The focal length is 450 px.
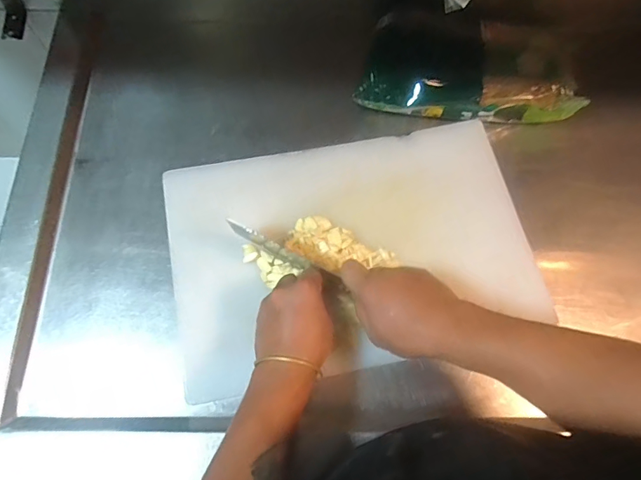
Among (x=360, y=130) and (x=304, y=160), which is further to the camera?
(x=360, y=130)

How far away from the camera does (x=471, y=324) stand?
41.4 centimetres

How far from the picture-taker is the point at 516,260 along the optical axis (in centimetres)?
57.9

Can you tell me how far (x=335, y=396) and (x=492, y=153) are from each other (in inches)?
15.40

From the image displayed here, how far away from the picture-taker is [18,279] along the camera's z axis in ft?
1.79

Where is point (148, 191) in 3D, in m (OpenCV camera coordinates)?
(-0.232, -0.065, 0.606)

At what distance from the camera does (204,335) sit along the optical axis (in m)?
0.56

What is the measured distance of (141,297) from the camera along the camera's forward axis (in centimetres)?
56.5

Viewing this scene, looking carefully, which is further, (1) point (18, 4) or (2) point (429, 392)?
(1) point (18, 4)

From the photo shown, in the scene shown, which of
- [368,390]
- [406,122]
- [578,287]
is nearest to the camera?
[368,390]

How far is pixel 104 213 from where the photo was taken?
1.946 ft

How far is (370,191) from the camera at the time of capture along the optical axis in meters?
0.59

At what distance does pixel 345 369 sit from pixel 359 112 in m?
0.37

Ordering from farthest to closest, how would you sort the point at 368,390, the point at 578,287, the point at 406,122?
the point at 406,122 → the point at 578,287 → the point at 368,390

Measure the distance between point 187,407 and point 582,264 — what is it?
20.95 inches

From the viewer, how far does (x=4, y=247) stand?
55.3 cm

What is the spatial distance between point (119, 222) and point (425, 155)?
16.54 inches

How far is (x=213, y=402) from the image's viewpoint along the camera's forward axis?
20.88 inches

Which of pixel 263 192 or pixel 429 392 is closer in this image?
pixel 429 392

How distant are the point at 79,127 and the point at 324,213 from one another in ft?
1.21

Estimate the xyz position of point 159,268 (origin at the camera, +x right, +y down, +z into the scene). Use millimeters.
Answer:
(-208, 37, 581)

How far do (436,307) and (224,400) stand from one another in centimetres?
27.6

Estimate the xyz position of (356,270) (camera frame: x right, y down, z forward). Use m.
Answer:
(0.038, 0.032, 0.466)
